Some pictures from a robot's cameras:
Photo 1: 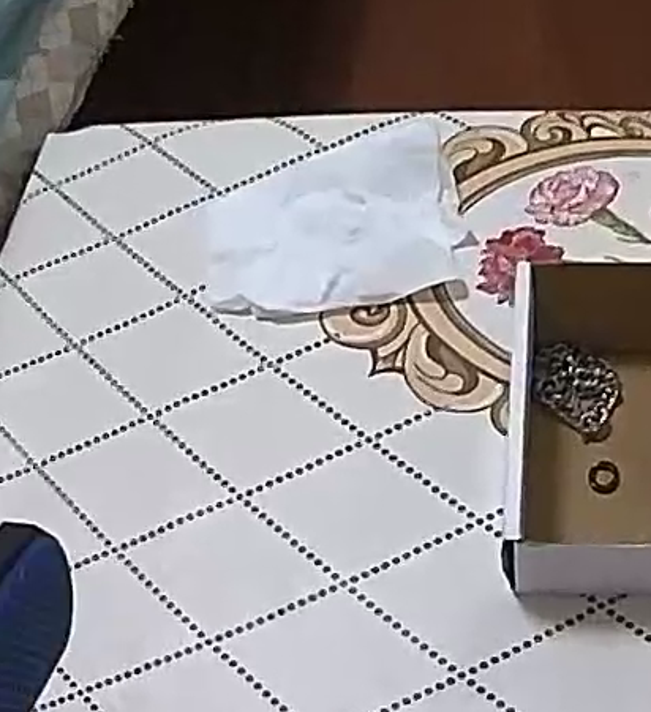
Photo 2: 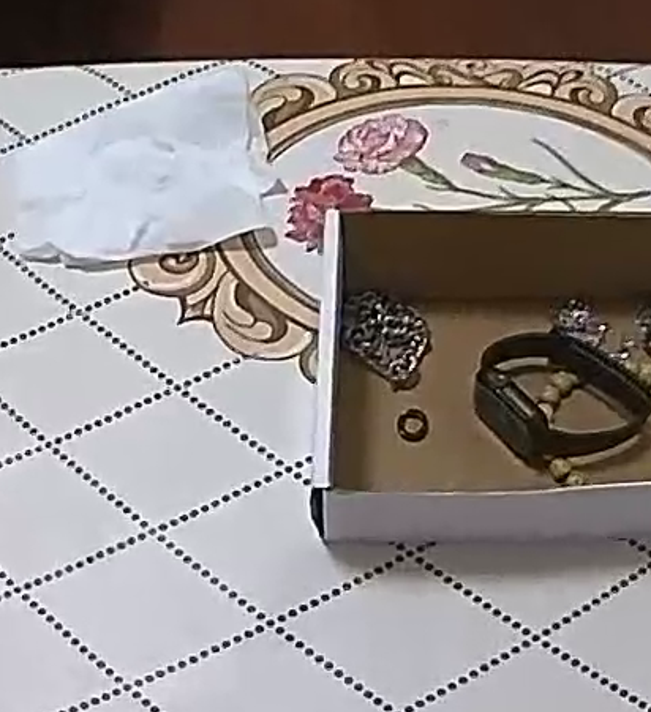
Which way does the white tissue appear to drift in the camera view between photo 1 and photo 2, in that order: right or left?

Left.

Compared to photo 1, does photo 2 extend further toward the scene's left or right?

Right.

